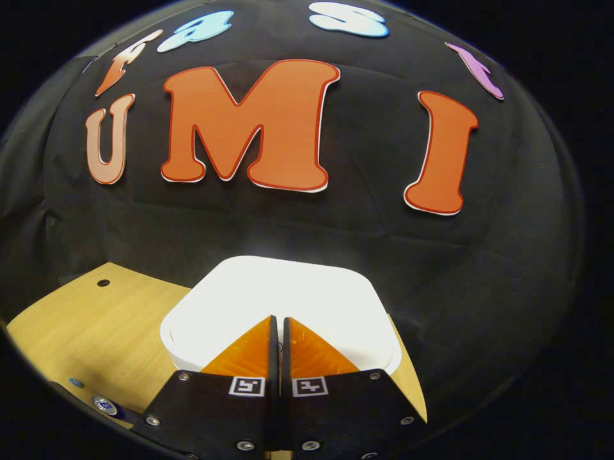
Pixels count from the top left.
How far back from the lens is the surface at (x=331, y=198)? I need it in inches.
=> Approximately 14.3 inches.
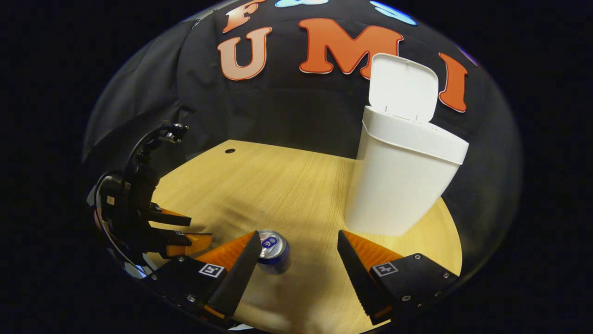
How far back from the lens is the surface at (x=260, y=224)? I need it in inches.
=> Approximately 12.4 inches.
